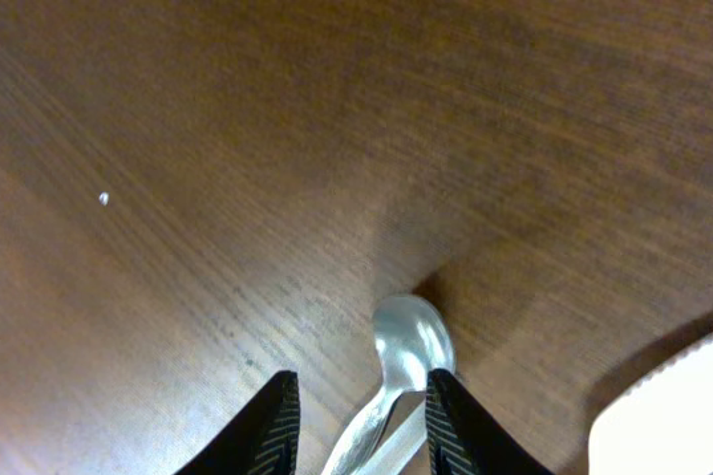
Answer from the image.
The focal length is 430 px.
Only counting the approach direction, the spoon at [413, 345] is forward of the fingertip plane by 3 cm.
